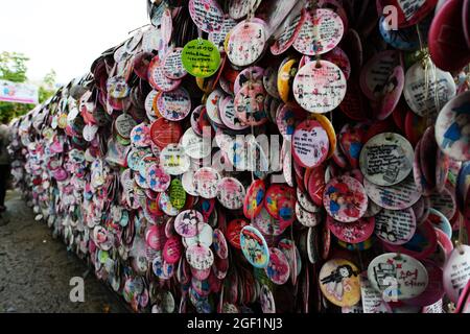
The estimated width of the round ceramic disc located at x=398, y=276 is 9.3 cm.
